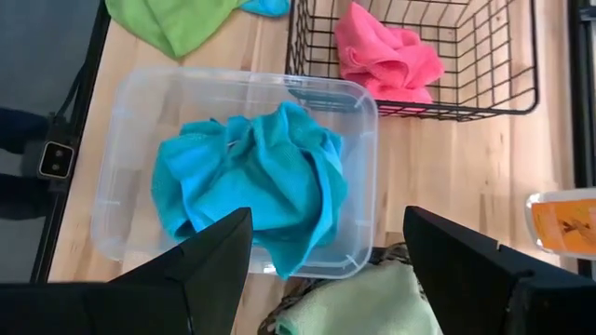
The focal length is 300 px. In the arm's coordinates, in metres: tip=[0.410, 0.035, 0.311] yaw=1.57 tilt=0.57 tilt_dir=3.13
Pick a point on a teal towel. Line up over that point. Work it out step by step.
Teal towel: pixel (259, 163)
Where the gripper would land: (314, 226)
Offset right in the picture: about -0.054 m
Offset up in the picture: about 0.062 m
Picture right, in the arm's axes = (cos(yaw), sin(yaw)) = (cos(1.57), sin(1.57)) = (0.001, 1.000)
Picture up, in the arm's axes = (-sin(yaw), cos(yaw)) = (-1.000, 0.001)
Move = offset right * picture right + offset up * picture up = -0.054 * (0.001, 1.000) + 0.062 * (-1.000, 0.001) = (-0.062, -0.054) m
Target = tip + move = (0.410, 0.035) + (-0.062, -0.054) = (0.348, -0.019) m
Distance to move = sqrt((-0.062)^2 + (-0.054)^2) = 0.082 m
Already lined up (within 0.02 m)? 0.082 >= 0.02, so no
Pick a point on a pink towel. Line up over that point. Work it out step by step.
Pink towel: pixel (387, 60)
Where the gripper would land: (314, 226)
Offset right in the picture: about 0.096 m
Offset up in the picture: about 0.206 m
Picture right, in the arm's axes = (cos(yaw), sin(yaw)) = (cos(1.57), sin(1.57)) = (0.001, 1.000)
Picture up, in the arm's axes = (-sin(yaw), cos(yaw)) = (-1.000, 0.001)
Move = offset right * picture right + offset up * picture up = 0.096 * (0.001, 1.000) + 0.206 * (-1.000, 0.001) = (-0.206, 0.096) m
Target = tip + move = (0.410, 0.035) + (-0.206, 0.096) = (0.204, 0.131) m
Distance to move = sqrt((-0.206)^2 + 0.096^2) = 0.227 m
Already lined up (within 0.02 m)? 0.227 >= 0.02, so no
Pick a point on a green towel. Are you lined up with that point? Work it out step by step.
Green towel: pixel (371, 303)
Where the gripper would land: (314, 226)
Offset right in the picture: about 0.059 m
Offset up in the picture: about -0.075 m
Picture right, in the arm's axes = (cos(yaw), sin(yaw)) = (cos(1.57), sin(1.57)) = (0.001, 1.000)
Picture up, in the arm's axes = (-sin(yaw), cos(yaw)) = (-1.000, 0.001)
Move = offset right * picture right + offset up * picture up = 0.059 * (0.001, 1.000) + (-0.075) * (-1.000, 0.001) = (0.075, 0.059) m
Target = tip + move = (0.410, 0.035) + (0.075, 0.059) = (0.485, 0.094) m
Distance to move = sqrt(0.075^2 + 0.059^2) = 0.095 m
Lined up (within 0.02 m)? 0.095 >= 0.02, so no
